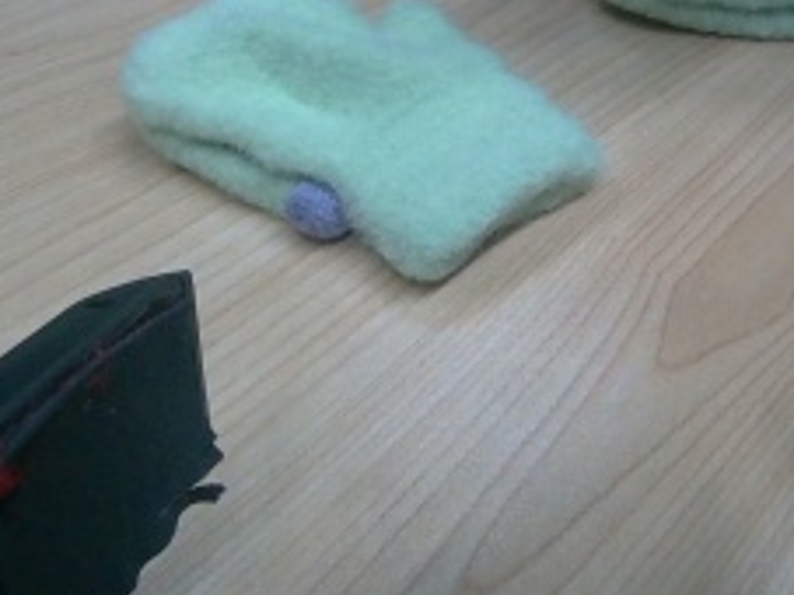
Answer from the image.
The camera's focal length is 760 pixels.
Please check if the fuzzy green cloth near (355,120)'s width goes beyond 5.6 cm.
yes
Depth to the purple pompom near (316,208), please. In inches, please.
6.6
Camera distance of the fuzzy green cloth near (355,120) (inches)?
7.0
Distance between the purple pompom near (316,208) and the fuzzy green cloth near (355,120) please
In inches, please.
1.0
